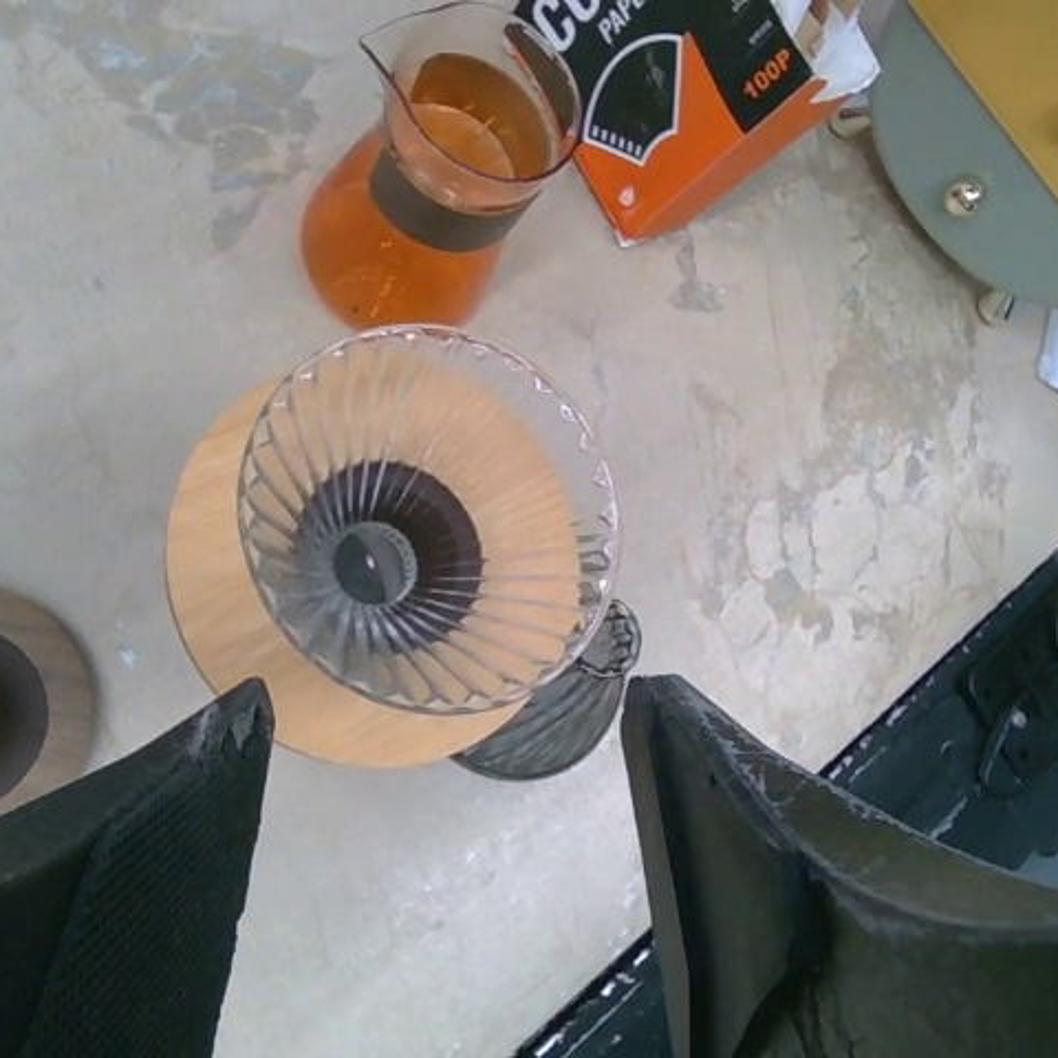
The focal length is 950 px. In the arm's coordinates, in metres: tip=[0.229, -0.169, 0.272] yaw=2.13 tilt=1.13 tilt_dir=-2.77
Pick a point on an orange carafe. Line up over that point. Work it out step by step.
Orange carafe: pixel (422, 199)
Where the gripper would land: (323, 737)
Error right in the picture ≈ 0.032 m
Error up in the picture ≈ 0.196 m
Picture right, in the arm's axes = (cos(yaw), sin(yaw)) = (cos(2.13), sin(2.13)) = (-0.531, 0.848)
Picture up, in the arm's axes = (-sin(yaw), cos(yaw)) = (-0.848, -0.531)
Move = error right × picture right + error up × picture up = 0.032 × (-0.531, 0.848) + 0.196 × (-0.848, -0.531) = (-0.183, -0.077) m
New position = tip + move = (0.229, -0.169) + (-0.183, -0.077) = (0.046, -0.246) m
Length of the move = √((-0.183)² + (-0.077)²) = 0.199 m
Lined up already (within 0.02 m)? 0.199 ≥ 0.02, so no
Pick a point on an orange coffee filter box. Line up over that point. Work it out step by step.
Orange coffee filter box: pixel (713, 78)
Where the gripper would land: (323, 737)
Error right in the picture ≈ 0.164 m
Error up in the picture ≈ 0.295 m
Picture right, in the arm's axes = (cos(yaw), sin(yaw)) = (cos(2.13), sin(2.13)) = (-0.531, 0.848)
Picture up, in the arm's axes = (-sin(yaw), cos(yaw)) = (-0.848, -0.531)
Move = error right × picture right + error up × picture up = 0.164 × (-0.531, 0.848) + 0.295 × (-0.848, -0.531) = (-0.337, -0.018) m
New position = tip + move = (0.229, -0.169) + (-0.337, -0.018) = (-0.108, -0.187) m
Length of the move = √((-0.337)² + (-0.018)²) = 0.337 m
Lined up already (within 0.02 m)? 0.337 ≥ 0.02, so no
